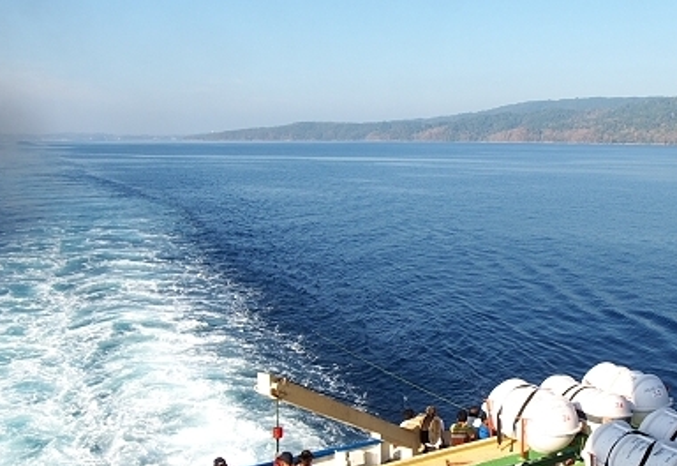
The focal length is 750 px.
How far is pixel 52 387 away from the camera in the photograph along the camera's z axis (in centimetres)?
2254

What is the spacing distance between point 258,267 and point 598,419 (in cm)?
3484

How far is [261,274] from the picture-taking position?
41.1 metres

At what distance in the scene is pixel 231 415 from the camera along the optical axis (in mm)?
20552

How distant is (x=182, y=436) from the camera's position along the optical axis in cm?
1945

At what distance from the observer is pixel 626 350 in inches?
1136

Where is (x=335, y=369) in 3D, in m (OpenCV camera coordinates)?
(-0.02, 4.82, 26.43)

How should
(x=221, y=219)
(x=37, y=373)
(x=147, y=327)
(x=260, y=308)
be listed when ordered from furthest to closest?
(x=221, y=219), (x=260, y=308), (x=147, y=327), (x=37, y=373)

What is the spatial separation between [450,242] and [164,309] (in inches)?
1142

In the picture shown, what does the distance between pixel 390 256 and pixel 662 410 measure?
4068 centimetres

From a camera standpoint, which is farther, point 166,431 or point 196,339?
point 196,339

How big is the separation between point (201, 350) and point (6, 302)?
10214mm

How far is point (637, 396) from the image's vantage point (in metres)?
9.74

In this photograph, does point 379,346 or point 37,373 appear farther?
point 379,346

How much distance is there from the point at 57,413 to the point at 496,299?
22637 mm

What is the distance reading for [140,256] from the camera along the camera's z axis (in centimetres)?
4219

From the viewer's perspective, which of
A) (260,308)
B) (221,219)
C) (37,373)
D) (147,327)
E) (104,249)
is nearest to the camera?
(37,373)

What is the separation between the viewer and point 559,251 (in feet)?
165

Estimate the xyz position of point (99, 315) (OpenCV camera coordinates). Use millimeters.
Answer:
(-8570, 3114, 29681)

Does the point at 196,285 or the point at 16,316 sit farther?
the point at 196,285

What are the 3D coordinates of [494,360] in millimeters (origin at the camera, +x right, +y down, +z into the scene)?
(6034, 4962, 28133)

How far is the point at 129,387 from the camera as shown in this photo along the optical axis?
22651mm

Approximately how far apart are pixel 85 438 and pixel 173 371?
4.38 m
